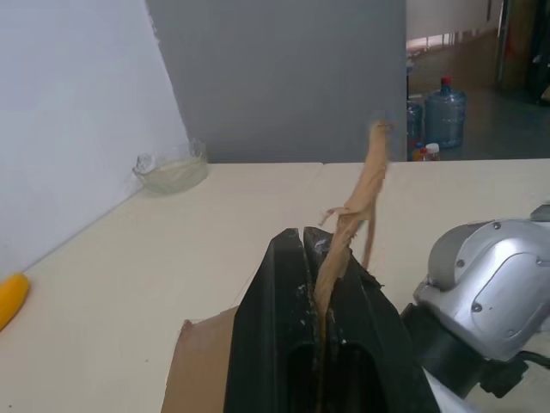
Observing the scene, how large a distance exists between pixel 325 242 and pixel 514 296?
0.157m

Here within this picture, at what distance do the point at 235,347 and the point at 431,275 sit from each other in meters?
0.183

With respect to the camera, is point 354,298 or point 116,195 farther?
point 116,195

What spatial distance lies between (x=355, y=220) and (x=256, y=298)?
26 mm

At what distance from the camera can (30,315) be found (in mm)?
481

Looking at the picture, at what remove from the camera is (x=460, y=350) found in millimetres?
188

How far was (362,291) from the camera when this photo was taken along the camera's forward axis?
0.066 metres

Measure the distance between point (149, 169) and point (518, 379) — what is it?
2.608 ft

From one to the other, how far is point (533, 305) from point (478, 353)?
3.8 cm

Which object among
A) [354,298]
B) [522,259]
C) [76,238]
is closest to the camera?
[354,298]

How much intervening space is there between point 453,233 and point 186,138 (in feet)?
2.825

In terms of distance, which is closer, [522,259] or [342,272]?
[342,272]

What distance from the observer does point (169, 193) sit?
0.757 meters

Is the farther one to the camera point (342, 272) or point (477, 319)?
point (477, 319)

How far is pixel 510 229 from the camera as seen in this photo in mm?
184

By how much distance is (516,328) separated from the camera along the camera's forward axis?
178 mm

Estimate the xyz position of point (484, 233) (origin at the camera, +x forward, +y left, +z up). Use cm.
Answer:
(18.8, -11.6, -1.5)

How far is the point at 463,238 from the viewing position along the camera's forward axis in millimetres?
193

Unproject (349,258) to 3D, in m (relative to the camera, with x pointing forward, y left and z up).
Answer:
(0.071, -0.015, -0.011)

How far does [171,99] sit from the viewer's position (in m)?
0.910

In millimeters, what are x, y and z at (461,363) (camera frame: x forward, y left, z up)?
(188, -103, -87)

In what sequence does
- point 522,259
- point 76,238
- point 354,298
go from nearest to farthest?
1. point 354,298
2. point 522,259
3. point 76,238

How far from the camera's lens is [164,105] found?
2.915ft
